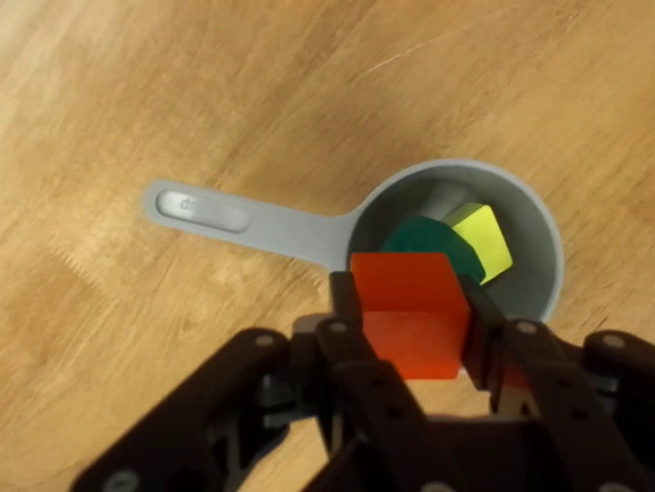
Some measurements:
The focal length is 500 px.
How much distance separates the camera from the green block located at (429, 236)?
8.1 inches
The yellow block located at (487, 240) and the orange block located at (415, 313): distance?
3.5 inches
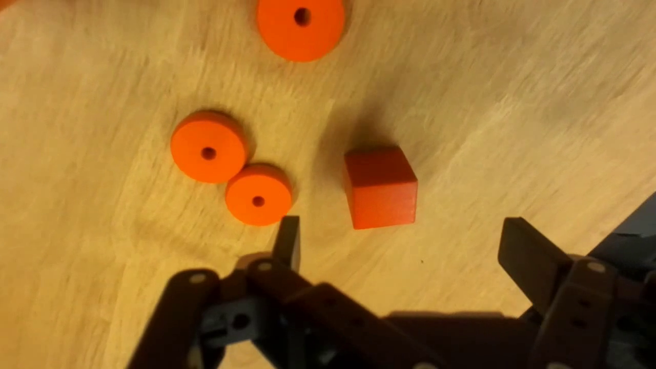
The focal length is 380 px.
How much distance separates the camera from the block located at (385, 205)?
7.2 inches
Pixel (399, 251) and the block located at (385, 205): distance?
3.1 inches
